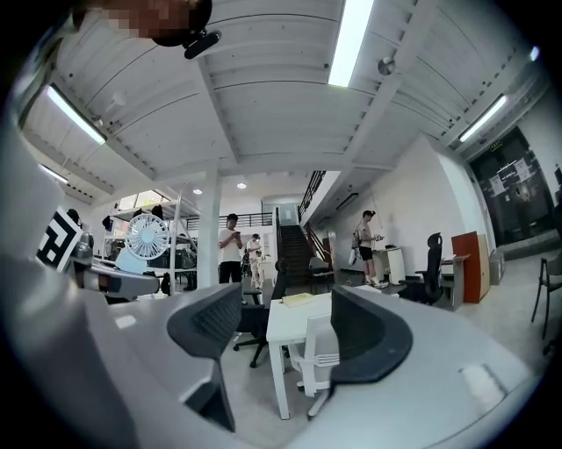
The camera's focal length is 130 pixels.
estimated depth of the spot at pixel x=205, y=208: 183 centimetres
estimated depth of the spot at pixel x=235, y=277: 223 centimetres
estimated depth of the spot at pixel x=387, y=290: 189 centimetres
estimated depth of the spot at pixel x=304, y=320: 64 centimetres
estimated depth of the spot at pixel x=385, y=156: 222 centimetres
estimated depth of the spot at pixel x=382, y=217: 289 centimetres
